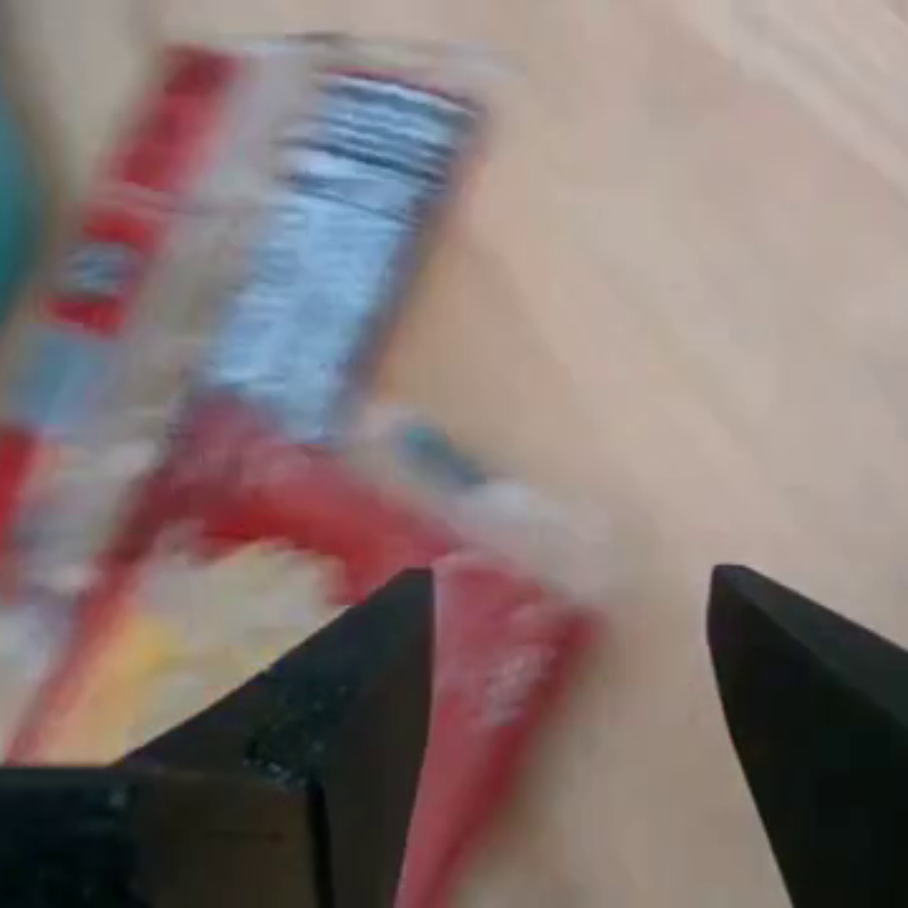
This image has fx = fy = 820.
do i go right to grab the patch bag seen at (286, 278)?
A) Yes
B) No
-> B
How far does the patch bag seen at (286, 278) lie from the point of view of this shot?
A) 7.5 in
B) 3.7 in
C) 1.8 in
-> A
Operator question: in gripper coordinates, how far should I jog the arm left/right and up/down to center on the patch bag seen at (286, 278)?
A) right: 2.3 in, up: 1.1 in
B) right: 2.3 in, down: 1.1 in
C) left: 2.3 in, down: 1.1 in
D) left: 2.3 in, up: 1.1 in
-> D
